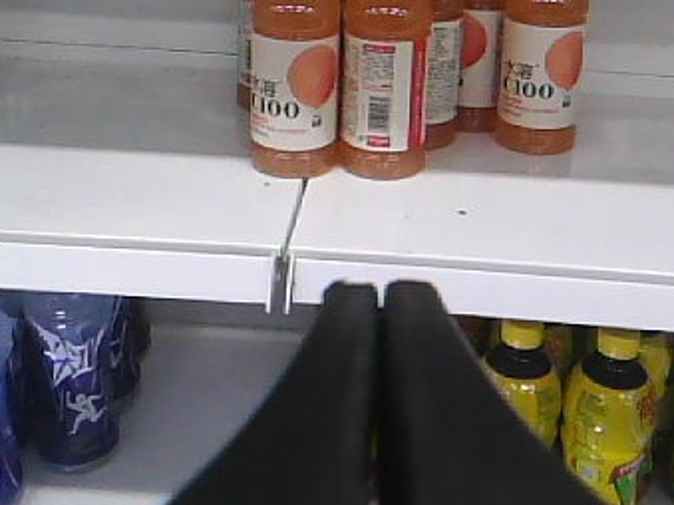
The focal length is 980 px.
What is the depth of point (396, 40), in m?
0.674
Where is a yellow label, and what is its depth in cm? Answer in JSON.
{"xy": [607, 428], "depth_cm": 70.8}
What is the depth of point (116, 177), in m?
0.697
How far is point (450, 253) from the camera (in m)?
0.616
